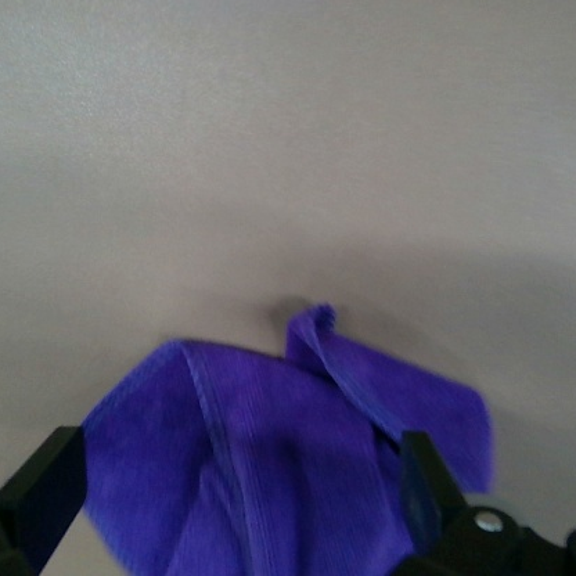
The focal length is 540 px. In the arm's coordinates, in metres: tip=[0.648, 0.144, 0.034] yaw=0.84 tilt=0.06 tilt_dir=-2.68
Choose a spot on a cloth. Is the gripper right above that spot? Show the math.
Cloth: pixel (238, 461)
Where the gripper would land: (252, 424)
Offset right in the image ≈ -0.004 m
Offset up in the image ≈ -0.010 m
Image right, in the arm's axes = (cos(yaw), sin(yaw)) = (cos(0.84), sin(0.84)) = (0.667, 0.745)
Image up, in the arm's axes = (-sin(yaw), cos(yaw)) = (-0.745, 0.667)
Move = offset right × image right + offset up × image up = -0.004 × (0.667, 0.745) + (-0.010) × (-0.745, 0.667) = (0.005, -0.010) m
Target = tip + move = (0.648, 0.144) + (0.005, -0.010) = (0.653, 0.134) m
Length of the move = √(0.005² + (-0.010)²) = 0.011 m
Lined up (within 0.02 m)? 0.011 < 0.02, so yes
